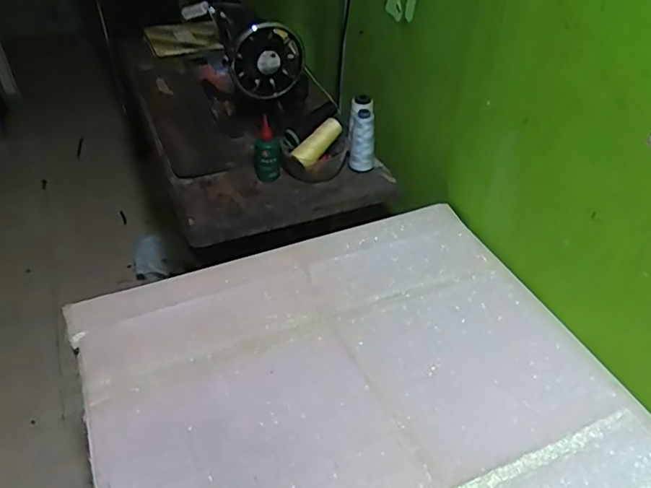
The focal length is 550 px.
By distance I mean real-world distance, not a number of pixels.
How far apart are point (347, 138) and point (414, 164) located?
0.150 metres

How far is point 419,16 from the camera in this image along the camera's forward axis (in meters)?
0.944

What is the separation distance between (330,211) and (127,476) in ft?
1.798

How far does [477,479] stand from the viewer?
586 mm

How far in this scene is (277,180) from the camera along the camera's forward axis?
101.8 cm

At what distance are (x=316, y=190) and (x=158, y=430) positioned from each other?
509mm

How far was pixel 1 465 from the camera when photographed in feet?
4.754

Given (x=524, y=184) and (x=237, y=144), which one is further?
(x=237, y=144)

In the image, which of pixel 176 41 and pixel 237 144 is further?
pixel 176 41

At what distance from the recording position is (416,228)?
897mm

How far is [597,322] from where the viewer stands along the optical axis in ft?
2.316

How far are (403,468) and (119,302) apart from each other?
44.1cm

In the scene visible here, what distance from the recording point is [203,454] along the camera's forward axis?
607 mm

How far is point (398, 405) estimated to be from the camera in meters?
0.661

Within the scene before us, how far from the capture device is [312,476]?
0.589m

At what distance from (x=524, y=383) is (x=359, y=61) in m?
0.751

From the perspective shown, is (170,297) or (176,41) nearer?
(170,297)

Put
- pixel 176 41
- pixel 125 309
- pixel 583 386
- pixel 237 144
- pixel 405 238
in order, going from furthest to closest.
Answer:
pixel 176 41 > pixel 237 144 > pixel 405 238 > pixel 125 309 > pixel 583 386

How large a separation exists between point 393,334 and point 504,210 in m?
0.273

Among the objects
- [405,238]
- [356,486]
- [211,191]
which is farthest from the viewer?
[211,191]

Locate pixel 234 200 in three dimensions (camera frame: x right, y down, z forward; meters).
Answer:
(-0.165, -0.079, 1.002)

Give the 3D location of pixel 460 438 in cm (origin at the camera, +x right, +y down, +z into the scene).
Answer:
(15.3, 22.0, 62.6)

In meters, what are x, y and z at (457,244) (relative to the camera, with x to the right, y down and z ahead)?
(0.208, 0.001, 0.867)
